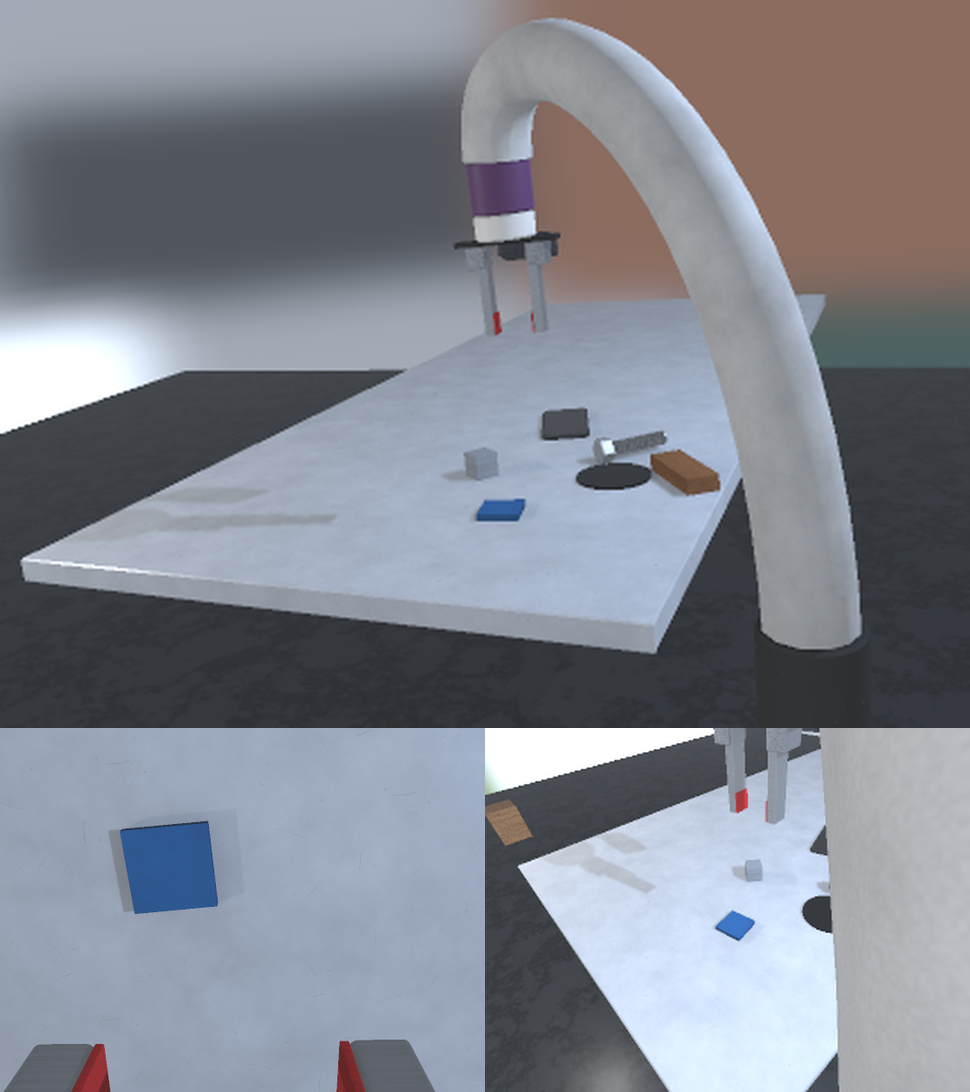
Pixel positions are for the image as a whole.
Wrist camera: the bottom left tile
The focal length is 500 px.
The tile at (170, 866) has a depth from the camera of 29.7 centimeters.
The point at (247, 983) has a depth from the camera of 33.1 centimeters.
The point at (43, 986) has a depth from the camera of 33.1 centimeters.
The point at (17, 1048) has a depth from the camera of 34.6 centimeters.
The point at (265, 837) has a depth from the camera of 30.0 centimeters.
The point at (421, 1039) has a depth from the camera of 34.7 centimeters.
